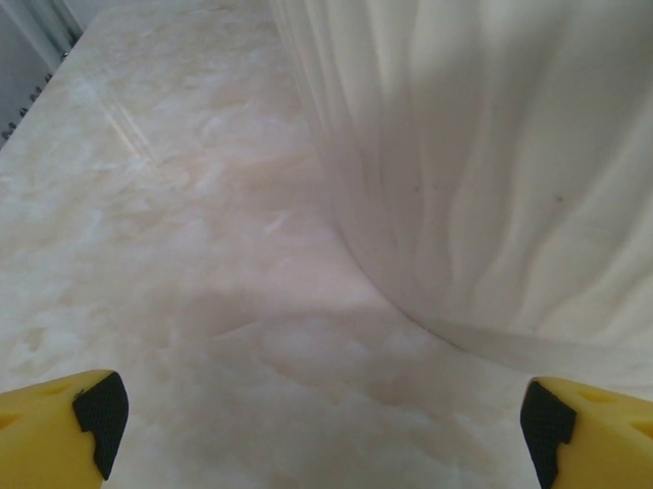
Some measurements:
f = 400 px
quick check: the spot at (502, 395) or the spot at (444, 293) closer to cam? The spot at (444, 293)
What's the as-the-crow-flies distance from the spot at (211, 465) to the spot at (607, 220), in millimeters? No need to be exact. 153 millimeters
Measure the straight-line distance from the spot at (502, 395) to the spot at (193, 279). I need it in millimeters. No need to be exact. 150 millimeters
